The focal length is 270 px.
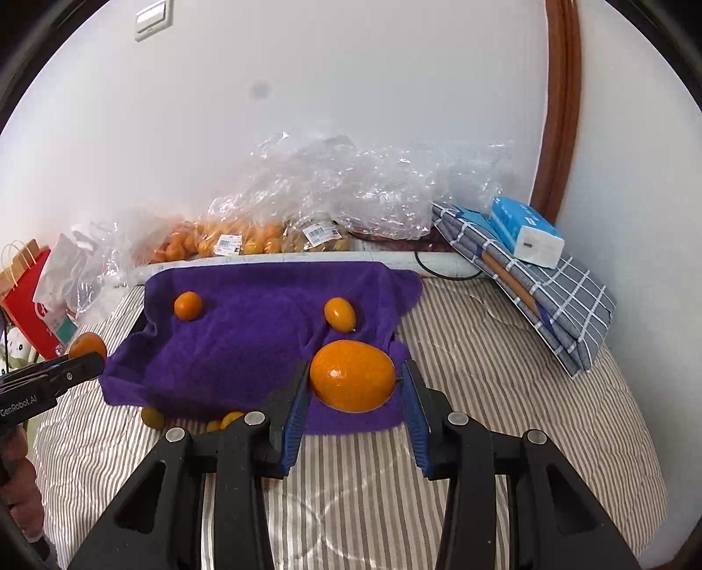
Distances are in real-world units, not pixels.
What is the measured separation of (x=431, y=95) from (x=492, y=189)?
0.214 m

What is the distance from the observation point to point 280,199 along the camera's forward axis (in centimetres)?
43.7

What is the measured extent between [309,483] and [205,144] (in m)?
0.540

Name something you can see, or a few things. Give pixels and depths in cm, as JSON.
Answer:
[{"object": "bed", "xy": [505, 386], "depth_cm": 25.1}, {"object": "folded checked cloth", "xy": [553, 298], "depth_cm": 25.8}, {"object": "oval orange fruit", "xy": [353, 375], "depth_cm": 10.3}]

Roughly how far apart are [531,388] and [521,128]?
0.501 meters

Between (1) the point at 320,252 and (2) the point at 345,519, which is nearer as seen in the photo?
(2) the point at 345,519

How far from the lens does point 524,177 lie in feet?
1.554

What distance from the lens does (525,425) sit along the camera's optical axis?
21.2 cm

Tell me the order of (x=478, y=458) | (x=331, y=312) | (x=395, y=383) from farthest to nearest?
(x=331, y=312) > (x=395, y=383) > (x=478, y=458)

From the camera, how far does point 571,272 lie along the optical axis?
35.2 cm

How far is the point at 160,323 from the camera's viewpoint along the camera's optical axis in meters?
0.294

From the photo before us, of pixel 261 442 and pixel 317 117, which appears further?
pixel 317 117

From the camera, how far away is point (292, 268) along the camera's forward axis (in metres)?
0.353

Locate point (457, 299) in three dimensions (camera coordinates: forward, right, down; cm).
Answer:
(35.4, 14.0, 0.2)

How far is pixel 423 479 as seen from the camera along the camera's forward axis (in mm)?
186

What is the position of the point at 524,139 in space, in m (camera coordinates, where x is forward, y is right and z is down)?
(0.415, 0.355, -0.335)

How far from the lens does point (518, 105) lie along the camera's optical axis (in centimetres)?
36.5

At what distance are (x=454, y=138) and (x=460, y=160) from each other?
0.154 feet
